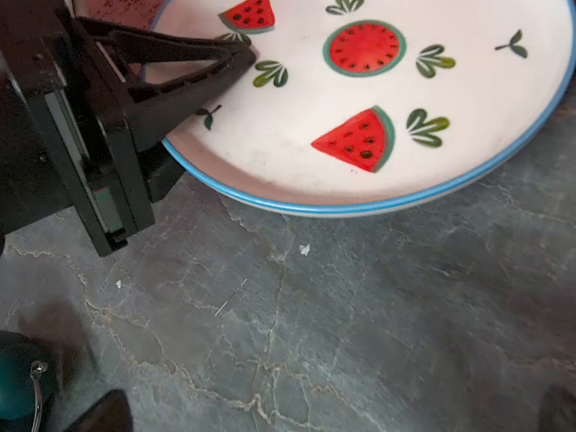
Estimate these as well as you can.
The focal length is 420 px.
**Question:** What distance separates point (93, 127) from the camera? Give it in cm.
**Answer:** I'd estimate 16.3 centimeters.

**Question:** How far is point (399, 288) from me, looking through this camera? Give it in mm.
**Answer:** I'd say 195 millimeters.

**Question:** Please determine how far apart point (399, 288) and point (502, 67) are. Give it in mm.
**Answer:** Approximately 107 millimeters.

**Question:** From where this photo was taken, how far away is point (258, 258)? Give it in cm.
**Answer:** Looks like 24.2 centimeters.

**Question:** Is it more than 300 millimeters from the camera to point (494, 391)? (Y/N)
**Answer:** N

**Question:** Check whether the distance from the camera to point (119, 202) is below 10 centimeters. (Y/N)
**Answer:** N

